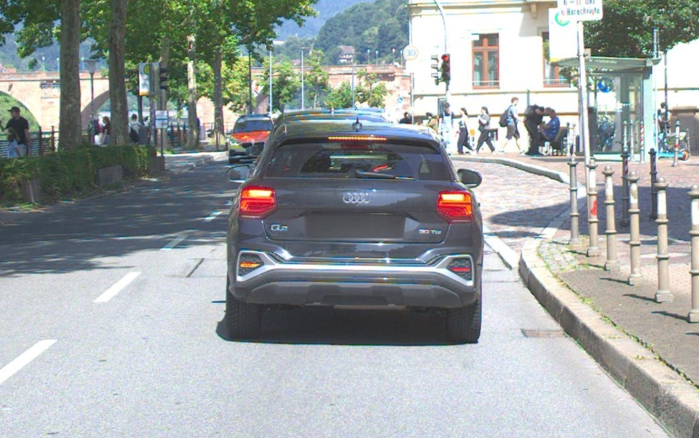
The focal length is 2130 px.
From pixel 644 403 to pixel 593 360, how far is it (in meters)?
2.22

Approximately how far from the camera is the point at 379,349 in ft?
47.5

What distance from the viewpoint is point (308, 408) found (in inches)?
445

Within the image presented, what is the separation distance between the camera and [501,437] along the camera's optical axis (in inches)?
411

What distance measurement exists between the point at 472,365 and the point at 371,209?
4.02 ft

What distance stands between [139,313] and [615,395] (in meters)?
5.51

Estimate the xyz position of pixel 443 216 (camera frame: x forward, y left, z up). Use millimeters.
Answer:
(14057, -620, 15)

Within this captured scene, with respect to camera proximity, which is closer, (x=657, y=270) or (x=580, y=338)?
(x=580, y=338)

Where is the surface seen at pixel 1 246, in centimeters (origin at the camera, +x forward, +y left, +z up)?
(2629, 429, -33)

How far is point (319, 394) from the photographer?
1200 centimetres

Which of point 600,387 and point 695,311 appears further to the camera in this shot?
point 695,311

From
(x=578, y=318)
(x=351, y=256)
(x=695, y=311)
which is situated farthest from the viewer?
(x=578, y=318)

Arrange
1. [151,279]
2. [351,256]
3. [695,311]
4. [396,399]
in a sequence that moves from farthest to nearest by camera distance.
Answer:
1. [151,279]
2. [695,311]
3. [351,256]
4. [396,399]

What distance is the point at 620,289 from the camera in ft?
55.9

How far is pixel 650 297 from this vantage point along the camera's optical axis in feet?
53.4

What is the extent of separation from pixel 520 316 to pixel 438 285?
10.5ft

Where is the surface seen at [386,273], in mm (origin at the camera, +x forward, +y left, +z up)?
(13941, -246, -354)

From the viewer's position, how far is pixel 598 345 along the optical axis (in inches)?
576

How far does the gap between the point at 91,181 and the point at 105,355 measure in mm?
30777

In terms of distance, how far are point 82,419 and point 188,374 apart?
1862 millimetres

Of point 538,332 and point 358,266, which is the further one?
point 538,332

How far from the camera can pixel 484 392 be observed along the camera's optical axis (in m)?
12.2

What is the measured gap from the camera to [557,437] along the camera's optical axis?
412 inches
